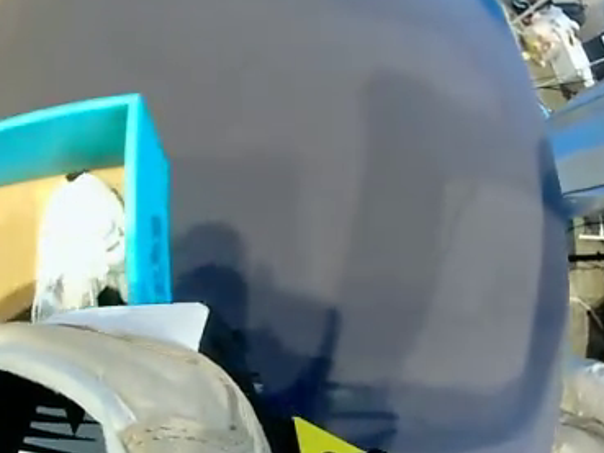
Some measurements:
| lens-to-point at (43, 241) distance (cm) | 24 |
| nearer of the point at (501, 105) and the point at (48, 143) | point at (48, 143) |
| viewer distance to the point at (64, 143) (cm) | 25 |
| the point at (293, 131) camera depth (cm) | 39 |
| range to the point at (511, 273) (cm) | 44 |
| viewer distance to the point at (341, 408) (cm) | 36 |
